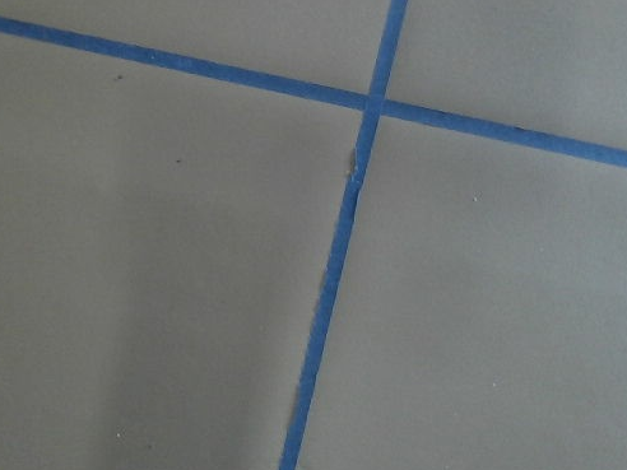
(1) Find the distance between the point at [520, 398] and the camera. A rough figure will do.
Solution: The depth is 36 centimetres.
(2) what depth is the point at [107, 285] at
A rough figure will do.
Solution: Around 37 centimetres.
(3) What depth would a depth sensor at the camera report for the point at [184, 412]? A rough figure will do.
Solution: I'd say 37 centimetres.
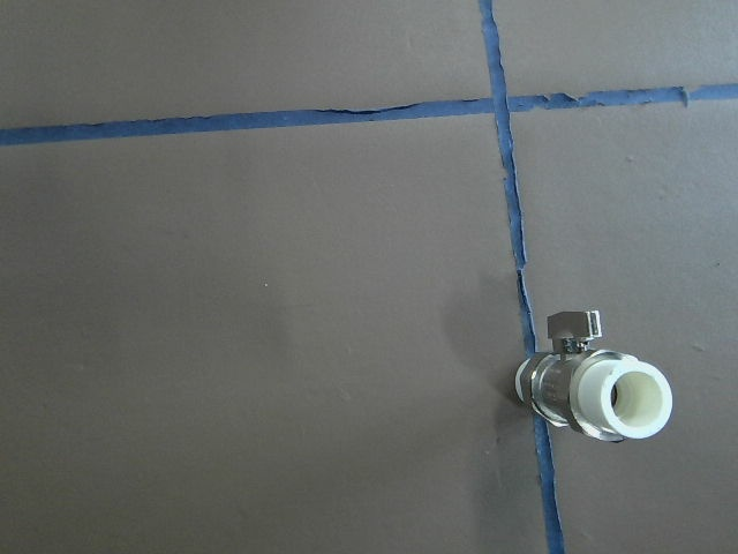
(4) Find the distance between the point at [87, 110] and the camera. A rough figure will do.
Solution: The depth is 32 centimetres.
(5) what depth is the point at [690, 34] at
A rough figure will do.
Solution: Around 36 centimetres.
(6) What depth would a depth sensor at the camera report for the point at [39, 146]? A rough figure will do.
Solution: I'd say 31 centimetres.
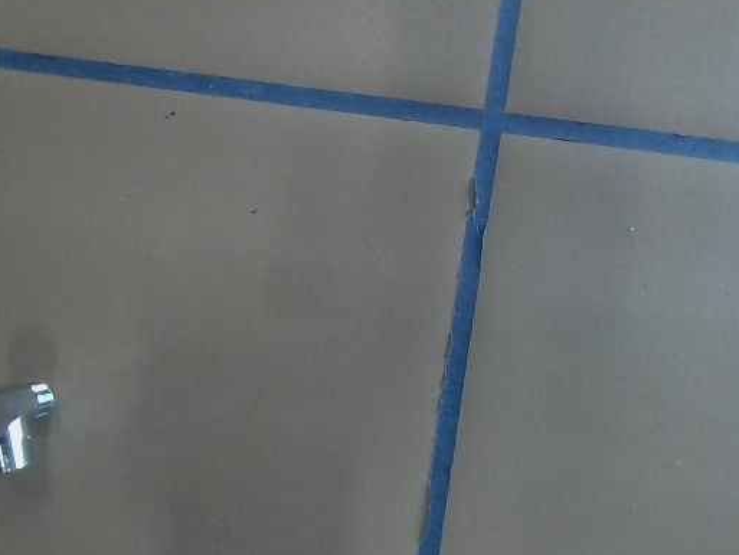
(7) Find the distance between the point at [520, 56] and the camera. A rough figure will do.
Solution: The depth is 33 centimetres.
(8) what depth is the point at [533, 276] at
A rough figure will do.
Solution: Around 33 centimetres.
(9) What depth would a depth sensor at the camera report for the point at [192, 291]? A rough figure will do.
Solution: I'd say 33 centimetres.
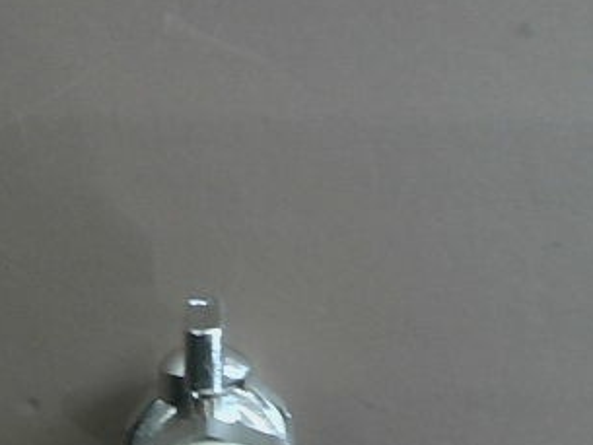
(10) Find the distance between the point at [387, 245] and the camera. A rough figure will do.
Solution: The depth is 25 centimetres.
(11) what depth is the point at [393, 129] at
A rough figure will do.
Solution: Around 25 centimetres.
(12) What depth would a depth sensor at the camera report for the point at [362, 286]? A rough figure will do.
Solution: I'd say 25 centimetres.
